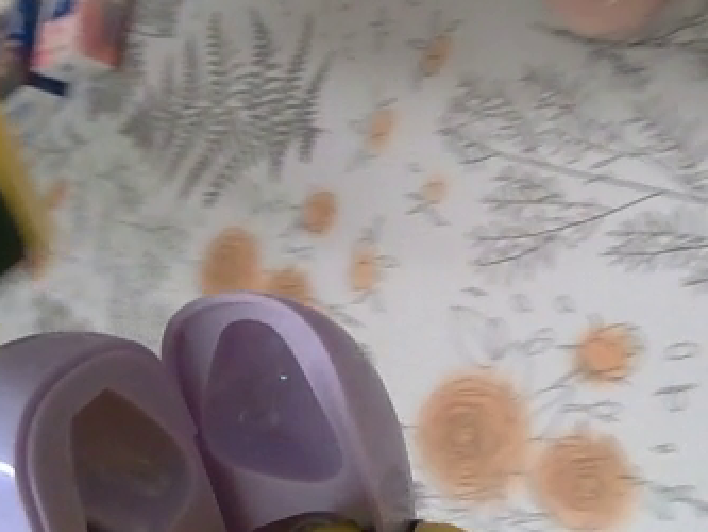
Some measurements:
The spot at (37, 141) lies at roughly 526mm from the camera.
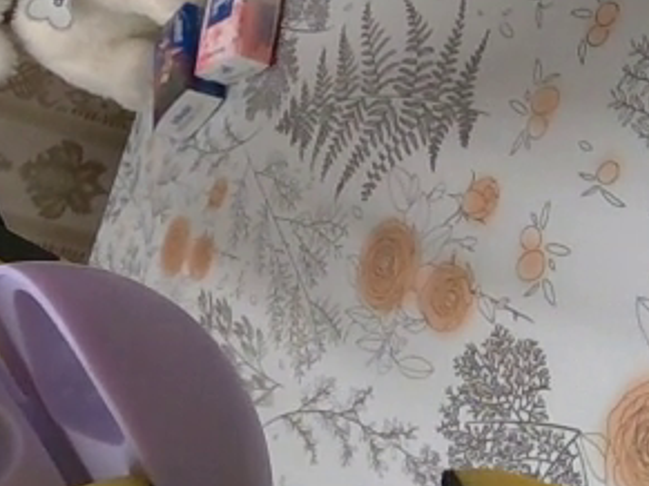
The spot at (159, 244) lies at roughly 574mm from the camera.
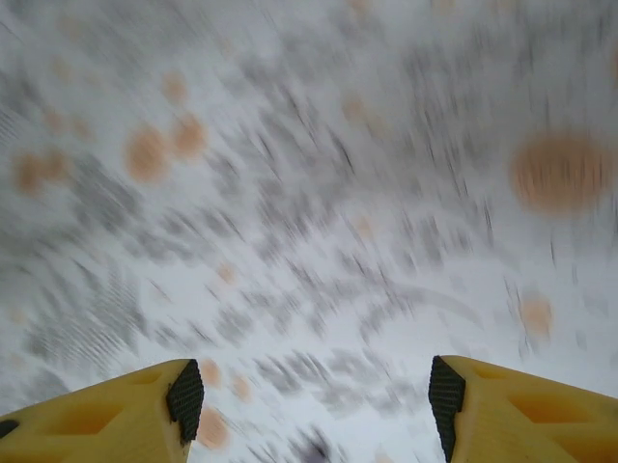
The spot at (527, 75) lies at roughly 176mm from the camera.
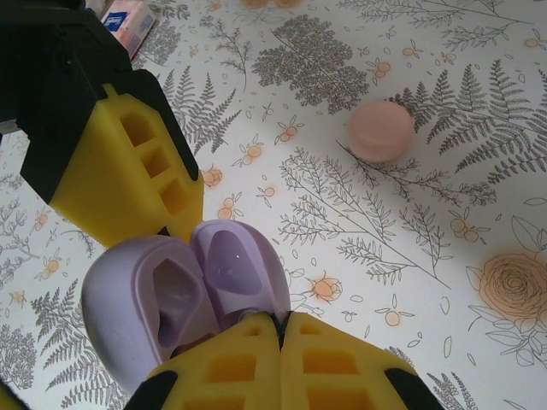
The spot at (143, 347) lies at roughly 74mm from the camera.
